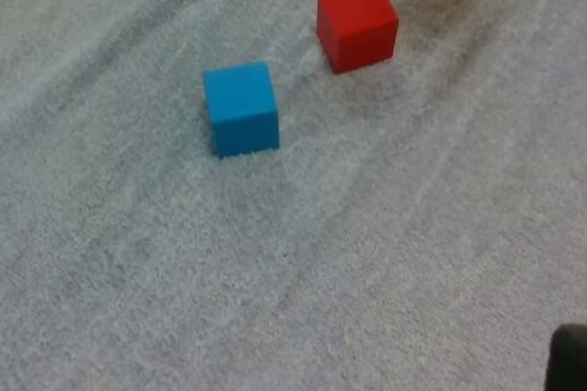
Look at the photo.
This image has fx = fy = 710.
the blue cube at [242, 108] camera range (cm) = 39
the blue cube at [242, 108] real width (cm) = 4
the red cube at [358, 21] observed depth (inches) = 16
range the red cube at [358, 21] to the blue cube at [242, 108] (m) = 0.08
